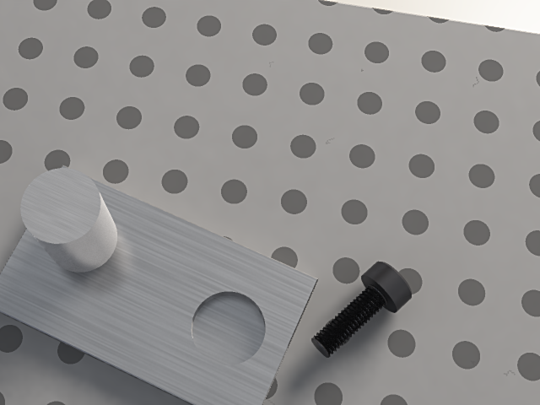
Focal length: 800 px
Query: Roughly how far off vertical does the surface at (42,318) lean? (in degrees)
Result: 90
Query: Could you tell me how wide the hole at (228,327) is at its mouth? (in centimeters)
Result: 3.4
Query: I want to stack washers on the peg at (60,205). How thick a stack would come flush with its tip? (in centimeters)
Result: 4.8
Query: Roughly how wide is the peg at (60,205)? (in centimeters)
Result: 3.3
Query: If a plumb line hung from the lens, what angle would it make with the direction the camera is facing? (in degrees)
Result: 19
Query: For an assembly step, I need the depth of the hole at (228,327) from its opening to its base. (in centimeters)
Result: 0.8
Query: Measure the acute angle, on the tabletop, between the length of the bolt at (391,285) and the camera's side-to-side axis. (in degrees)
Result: 42
